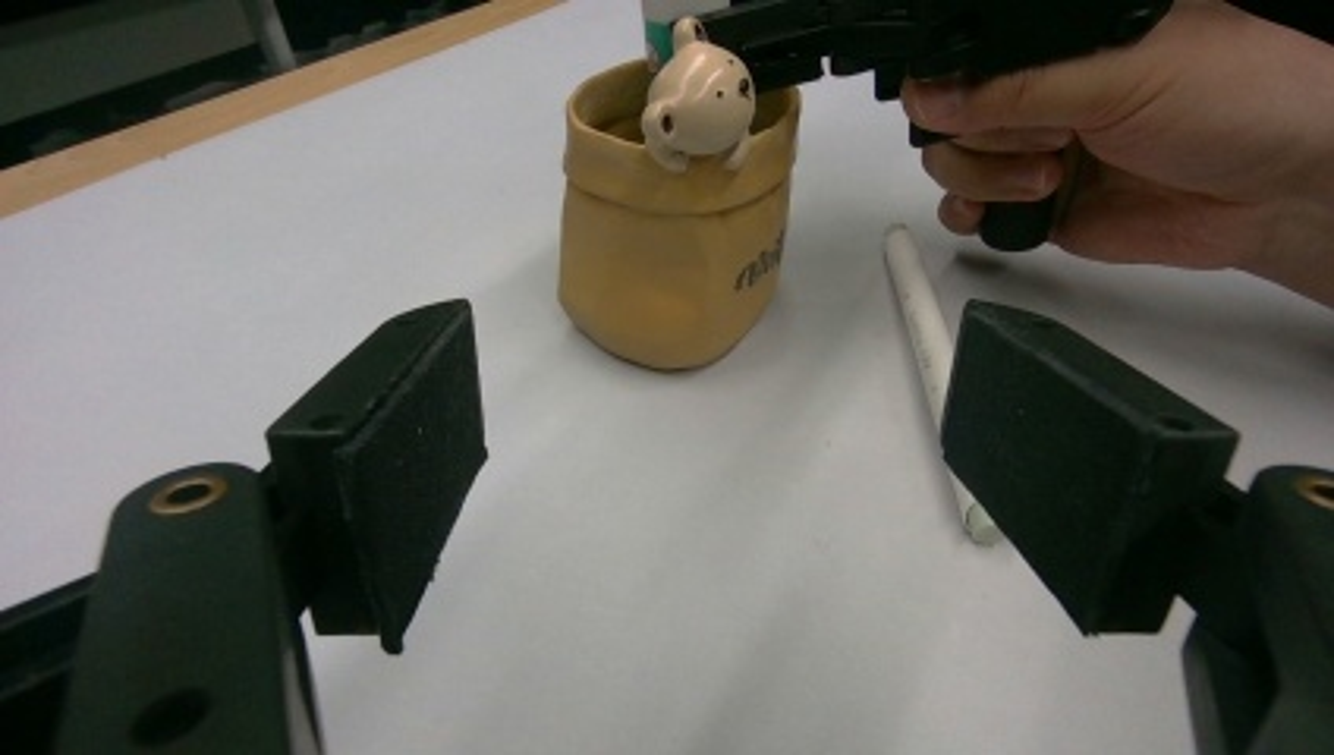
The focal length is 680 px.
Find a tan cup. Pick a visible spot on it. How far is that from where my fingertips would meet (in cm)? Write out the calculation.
Where the fingertips would meet: pixel (729, 416), depth ≈ 11.2 cm
Tan cup: pixel (668, 234), depth ≈ 19.9 cm
Forward = object depth - fingertip depth = 19.9 - 11.2 = 8.7 cm
Right of the fingertips ≈ -0.9 cm
Down from the fingertips ≈ -4.8 cm
Straight-line distance = sqrt(forward^2 + right^2 + down^2) = sqrt(8.7^2 + (-0.9)^2 + (-4.8)^2) = 10.0 cm
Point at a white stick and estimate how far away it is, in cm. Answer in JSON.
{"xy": [932, 347], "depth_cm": 23.2}
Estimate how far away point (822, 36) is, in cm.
18.3
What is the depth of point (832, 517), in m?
0.194
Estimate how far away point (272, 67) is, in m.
1.543
